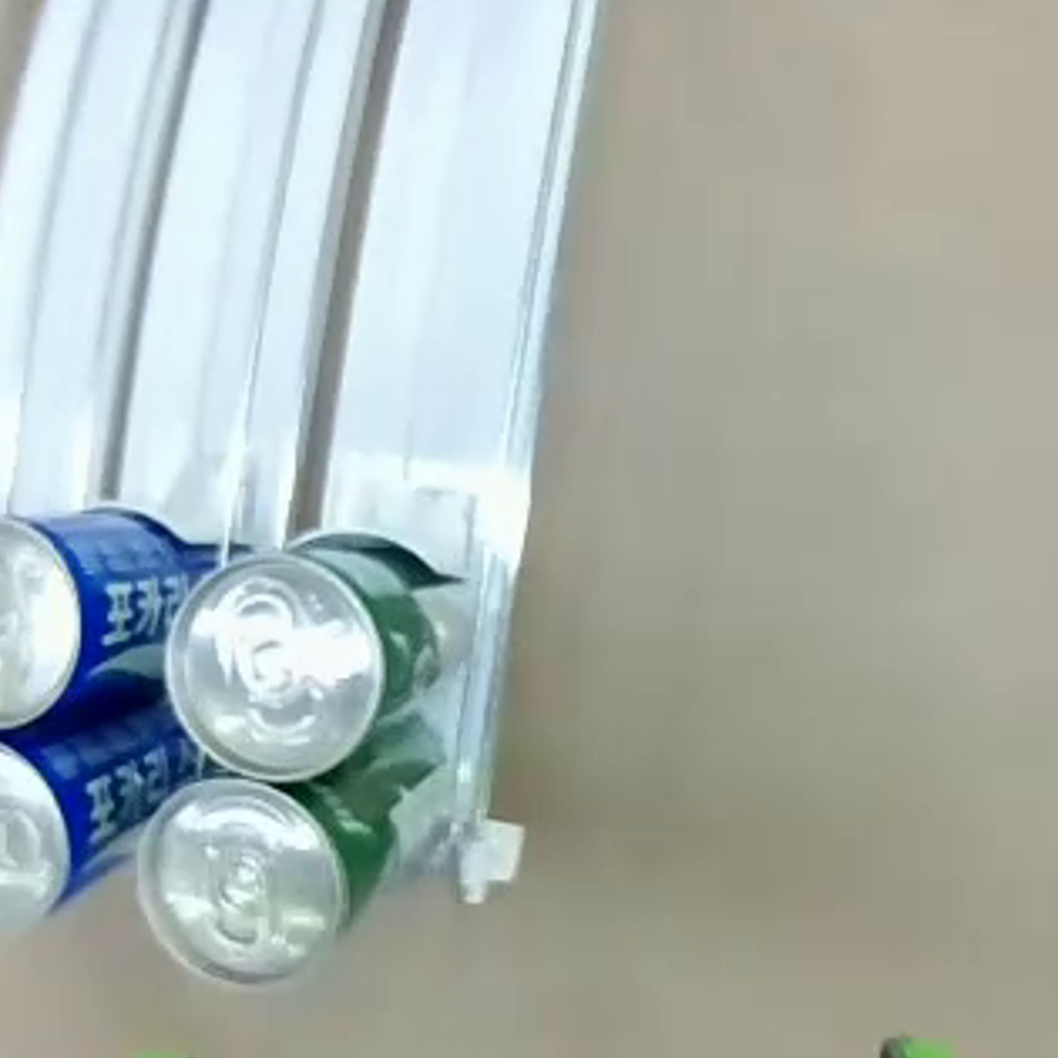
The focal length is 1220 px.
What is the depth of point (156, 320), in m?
0.395
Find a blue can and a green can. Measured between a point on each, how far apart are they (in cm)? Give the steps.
Blue can: pixel (21, 814), depth ~ 27.7 cm
Green can: pixel (307, 643), depth ~ 26.5 cm
Offset in the image plane ~ 8.6 cm
Depth offset = 27.7 - 26.5 = 1.2 cm
Distance = sqrt(offset in the image plane**2 + depth offset**2) = sqrt(8.6**2 + 1.2**2) = 8.7 cm
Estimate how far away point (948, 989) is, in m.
0.405
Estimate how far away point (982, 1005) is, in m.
0.405
